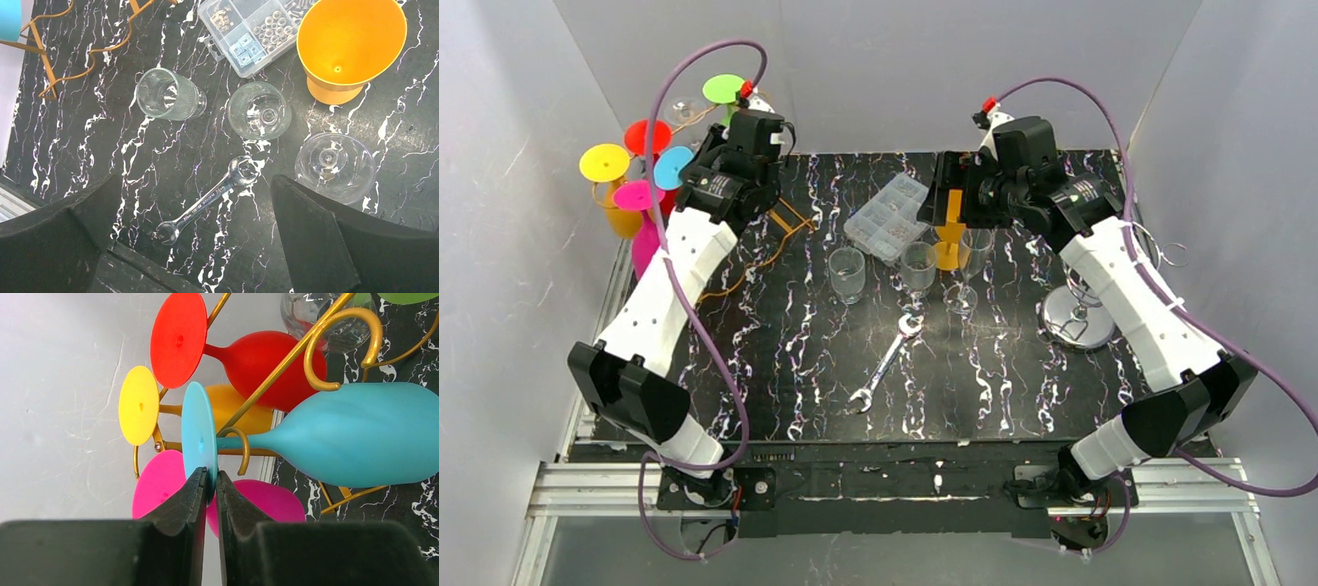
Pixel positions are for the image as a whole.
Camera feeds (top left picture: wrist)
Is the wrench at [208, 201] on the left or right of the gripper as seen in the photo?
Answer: Easy: right.
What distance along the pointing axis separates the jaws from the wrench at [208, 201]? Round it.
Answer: Roughly 0.14 meters ahead of the tips.
